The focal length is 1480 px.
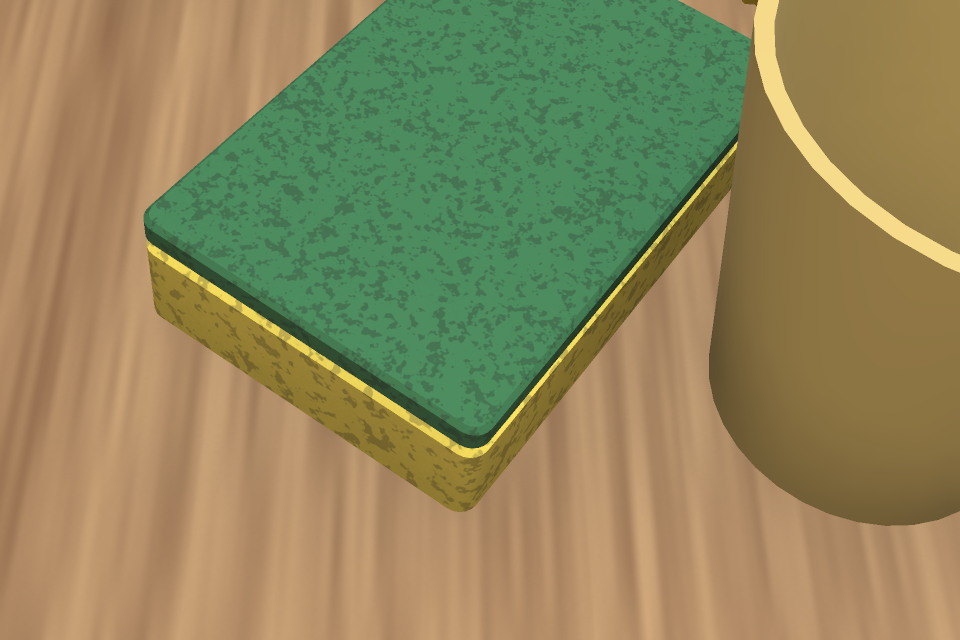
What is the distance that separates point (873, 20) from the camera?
25.0 cm

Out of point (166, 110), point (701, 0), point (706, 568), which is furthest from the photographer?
point (701, 0)

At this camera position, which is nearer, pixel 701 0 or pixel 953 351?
pixel 953 351

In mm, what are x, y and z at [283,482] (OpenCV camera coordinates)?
(-34, 28, 257)

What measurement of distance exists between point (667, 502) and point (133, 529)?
0.093 metres

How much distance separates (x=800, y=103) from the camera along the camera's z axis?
254 mm

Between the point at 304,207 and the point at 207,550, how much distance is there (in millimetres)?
61

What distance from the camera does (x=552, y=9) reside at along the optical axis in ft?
0.958

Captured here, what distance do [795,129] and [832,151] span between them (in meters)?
0.071

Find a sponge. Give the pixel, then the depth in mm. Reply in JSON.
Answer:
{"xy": [453, 218], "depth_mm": 258}

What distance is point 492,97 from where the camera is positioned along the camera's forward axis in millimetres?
276

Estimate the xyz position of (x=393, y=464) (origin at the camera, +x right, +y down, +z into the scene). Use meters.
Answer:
(-0.015, 0.025, 0.256)

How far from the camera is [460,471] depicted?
0.243 m

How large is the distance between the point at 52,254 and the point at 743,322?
0.130 meters

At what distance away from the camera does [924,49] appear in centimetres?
25.7

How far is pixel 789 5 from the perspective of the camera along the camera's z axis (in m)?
0.229

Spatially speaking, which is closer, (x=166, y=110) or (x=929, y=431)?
(x=929, y=431)

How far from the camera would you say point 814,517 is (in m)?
0.264
